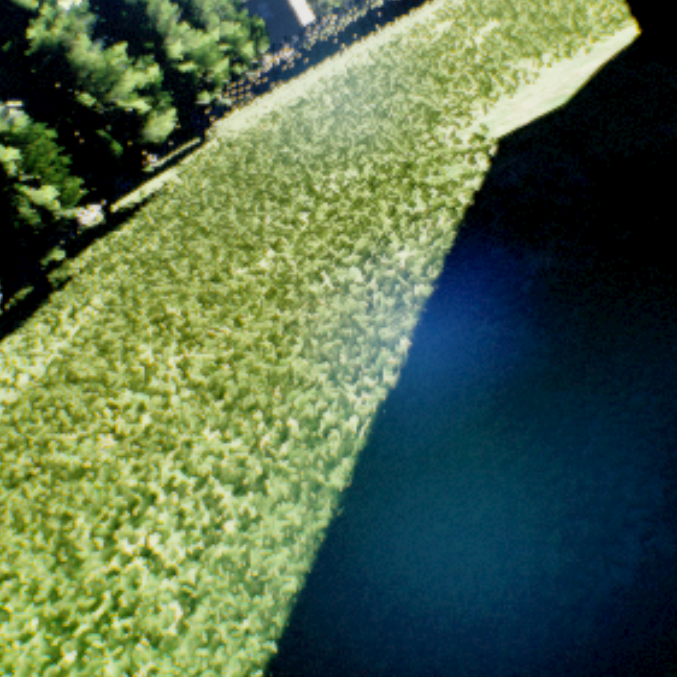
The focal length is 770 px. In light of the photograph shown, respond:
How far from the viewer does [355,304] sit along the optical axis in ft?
26.6

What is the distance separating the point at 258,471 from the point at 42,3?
74.9 ft

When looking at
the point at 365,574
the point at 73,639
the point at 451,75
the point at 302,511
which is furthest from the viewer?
the point at 451,75

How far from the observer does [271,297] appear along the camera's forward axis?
9.76 m

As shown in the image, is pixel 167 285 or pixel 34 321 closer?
pixel 167 285

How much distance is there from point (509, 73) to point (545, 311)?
28.8 feet

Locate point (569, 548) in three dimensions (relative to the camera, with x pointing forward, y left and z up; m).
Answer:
(4.04, -1.16, -1.00)

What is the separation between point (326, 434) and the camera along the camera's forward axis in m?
6.23

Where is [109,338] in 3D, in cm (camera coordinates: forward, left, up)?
(1219, 347, 10)

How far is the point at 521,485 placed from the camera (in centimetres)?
452

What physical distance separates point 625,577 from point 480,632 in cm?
72

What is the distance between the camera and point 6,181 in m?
18.2

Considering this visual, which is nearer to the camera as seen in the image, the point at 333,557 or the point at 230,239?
the point at 333,557

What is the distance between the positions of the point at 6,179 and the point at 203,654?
16.0 m

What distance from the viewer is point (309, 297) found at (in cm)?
899

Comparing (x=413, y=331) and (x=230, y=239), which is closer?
(x=413, y=331)

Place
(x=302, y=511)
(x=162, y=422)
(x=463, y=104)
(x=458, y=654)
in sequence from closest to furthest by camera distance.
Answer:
(x=458, y=654)
(x=302, y=511)
(x=162, y=422)
(x=463, y=104)

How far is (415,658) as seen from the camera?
3969 mm

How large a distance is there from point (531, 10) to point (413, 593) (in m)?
17.0

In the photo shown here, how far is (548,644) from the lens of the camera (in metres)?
3.63

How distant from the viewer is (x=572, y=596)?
12.2ft

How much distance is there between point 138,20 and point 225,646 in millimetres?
31957

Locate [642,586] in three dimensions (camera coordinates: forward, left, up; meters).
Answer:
(3.64, -1.36, -1.07)
